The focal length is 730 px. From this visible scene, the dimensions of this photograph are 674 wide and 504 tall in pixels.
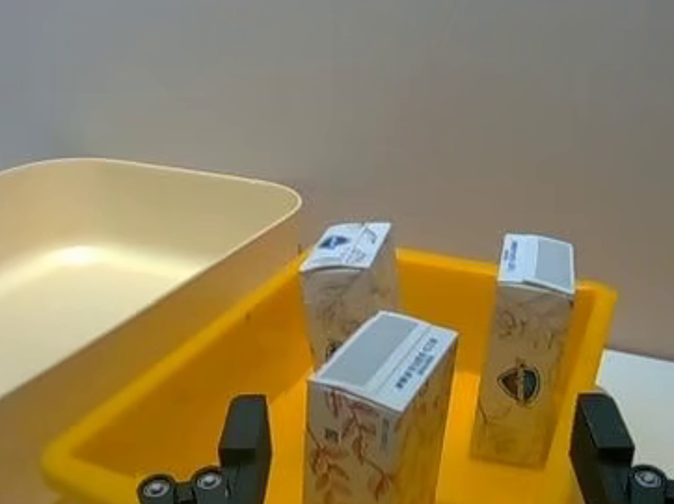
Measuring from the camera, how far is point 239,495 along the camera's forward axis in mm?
147

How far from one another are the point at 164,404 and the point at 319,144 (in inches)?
9.89

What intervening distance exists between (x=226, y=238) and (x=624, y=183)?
0.944 feet

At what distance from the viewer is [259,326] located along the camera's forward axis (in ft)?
1.249

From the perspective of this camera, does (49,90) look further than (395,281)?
Yes

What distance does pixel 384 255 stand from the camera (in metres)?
0.360

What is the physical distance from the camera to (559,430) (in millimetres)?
272

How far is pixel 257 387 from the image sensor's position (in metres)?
0.387

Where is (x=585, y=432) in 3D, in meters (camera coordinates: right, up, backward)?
(0.055, -0.040, -0.158)

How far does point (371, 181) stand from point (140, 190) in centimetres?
19.6

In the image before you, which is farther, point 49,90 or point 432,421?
point 49,90

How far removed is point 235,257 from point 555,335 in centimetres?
18.8

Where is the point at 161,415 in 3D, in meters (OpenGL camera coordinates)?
(-0.074, -0.069, -0.311)

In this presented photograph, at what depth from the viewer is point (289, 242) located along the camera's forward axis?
1.593 feet

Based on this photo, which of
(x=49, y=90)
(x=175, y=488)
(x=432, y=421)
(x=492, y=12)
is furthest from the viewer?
(x=49, y=90)

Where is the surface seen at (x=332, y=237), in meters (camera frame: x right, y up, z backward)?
(-0.002, 0.007, -0.368)

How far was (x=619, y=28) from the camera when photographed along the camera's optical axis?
1.324ft

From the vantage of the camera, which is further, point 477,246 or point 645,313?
point 477,246

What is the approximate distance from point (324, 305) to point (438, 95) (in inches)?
7.39

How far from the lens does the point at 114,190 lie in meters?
0.598

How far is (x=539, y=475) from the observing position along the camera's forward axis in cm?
34.6

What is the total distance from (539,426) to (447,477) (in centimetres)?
5.0

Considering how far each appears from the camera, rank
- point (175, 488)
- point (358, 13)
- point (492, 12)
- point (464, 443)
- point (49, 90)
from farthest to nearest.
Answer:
point (49, 90)
point (358, 13)
point (492, 12)
point (464, 443)
point (175, 488)
